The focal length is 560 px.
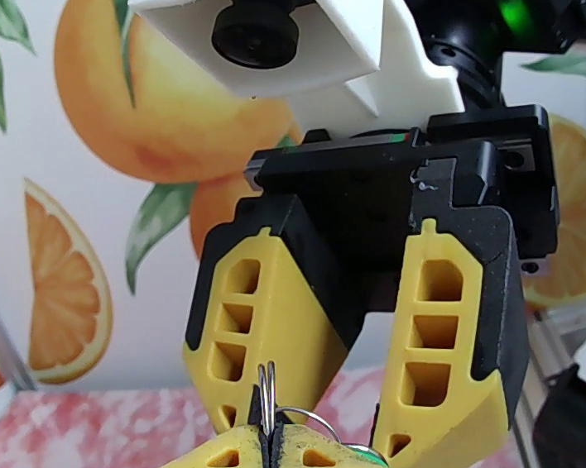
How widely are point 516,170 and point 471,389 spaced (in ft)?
0.21

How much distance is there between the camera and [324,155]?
0.16m

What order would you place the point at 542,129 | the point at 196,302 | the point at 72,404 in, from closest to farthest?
the point at 542,129, the point at 196,302, the point at 72,404

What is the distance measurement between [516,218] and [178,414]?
63.4 centimetres

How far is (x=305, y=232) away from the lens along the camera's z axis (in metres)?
0.16

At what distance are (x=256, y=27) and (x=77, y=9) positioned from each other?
587 millimetres

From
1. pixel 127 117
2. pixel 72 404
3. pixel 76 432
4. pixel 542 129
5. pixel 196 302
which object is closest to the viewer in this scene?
pixel 542 129

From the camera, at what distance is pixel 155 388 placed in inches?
32.03

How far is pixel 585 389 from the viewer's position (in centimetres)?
37.9

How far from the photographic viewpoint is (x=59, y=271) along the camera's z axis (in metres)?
0.74

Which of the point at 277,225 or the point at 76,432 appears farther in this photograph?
the point at 76,432

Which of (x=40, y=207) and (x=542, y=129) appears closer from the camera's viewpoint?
(x=542, y=129)

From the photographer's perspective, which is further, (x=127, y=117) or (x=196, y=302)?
(x=127, y=117)

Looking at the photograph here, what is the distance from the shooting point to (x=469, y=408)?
109 mm

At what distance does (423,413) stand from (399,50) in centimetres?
8.8

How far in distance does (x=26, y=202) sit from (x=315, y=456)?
720 millimetres

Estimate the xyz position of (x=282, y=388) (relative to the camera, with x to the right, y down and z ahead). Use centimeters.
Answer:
(-0.2, 4.1, 14.3)

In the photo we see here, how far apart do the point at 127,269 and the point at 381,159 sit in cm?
63.4

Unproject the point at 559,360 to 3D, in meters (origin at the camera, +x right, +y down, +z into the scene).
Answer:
(0.325, 0.162, 0.611)

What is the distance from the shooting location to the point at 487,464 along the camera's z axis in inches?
19.96

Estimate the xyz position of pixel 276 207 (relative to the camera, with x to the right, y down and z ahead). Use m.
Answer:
(-0.004, -0.007, 0.157)

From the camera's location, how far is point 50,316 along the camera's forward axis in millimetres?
777

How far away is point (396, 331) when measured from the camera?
12.4 cm
